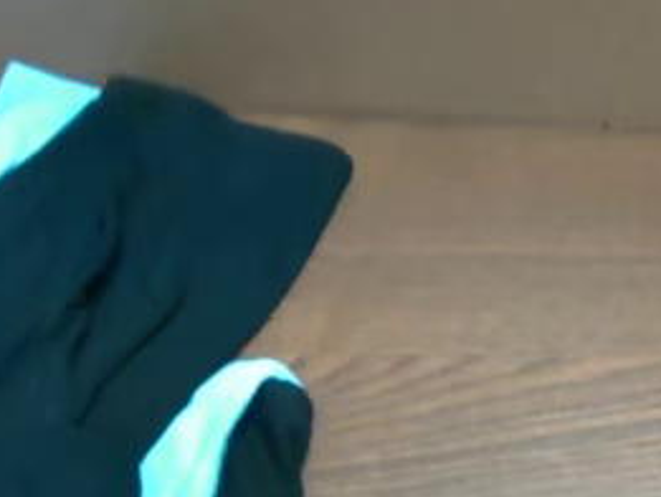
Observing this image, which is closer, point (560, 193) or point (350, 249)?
point (350, 249)

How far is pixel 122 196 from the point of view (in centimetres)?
55.9

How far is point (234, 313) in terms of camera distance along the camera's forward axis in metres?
0.49

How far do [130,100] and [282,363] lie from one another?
24.6cm

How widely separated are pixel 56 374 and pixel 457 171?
0.31 metres

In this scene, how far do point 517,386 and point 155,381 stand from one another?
0.617 feet

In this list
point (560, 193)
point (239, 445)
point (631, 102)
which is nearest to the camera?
point (239, 445)

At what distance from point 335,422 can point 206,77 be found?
32.3cm

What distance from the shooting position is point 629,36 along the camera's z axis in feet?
1.93

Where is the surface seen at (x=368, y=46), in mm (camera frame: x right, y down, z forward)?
(30, -148, 621)

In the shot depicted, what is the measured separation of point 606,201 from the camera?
0.57m

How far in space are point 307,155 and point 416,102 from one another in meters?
0.11

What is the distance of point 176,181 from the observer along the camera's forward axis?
57.5cm

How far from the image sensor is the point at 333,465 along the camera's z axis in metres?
0.42

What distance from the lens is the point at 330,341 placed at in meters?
0.48

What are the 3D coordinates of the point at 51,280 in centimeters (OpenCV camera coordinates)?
(-14.3, 1.7, 47.5)

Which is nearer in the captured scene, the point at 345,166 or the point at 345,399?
the point at 345,399

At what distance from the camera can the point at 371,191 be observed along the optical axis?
592 millimetres

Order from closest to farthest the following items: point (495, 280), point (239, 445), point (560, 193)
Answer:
point (239, 445)
point (495, 280)
point (560, 193)

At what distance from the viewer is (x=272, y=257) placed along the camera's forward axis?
0.53 meters

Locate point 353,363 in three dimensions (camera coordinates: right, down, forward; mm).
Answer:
(14, 64, 466)

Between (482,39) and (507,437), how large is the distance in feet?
1.03

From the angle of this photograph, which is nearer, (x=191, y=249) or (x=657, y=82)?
(x=191, y=249)
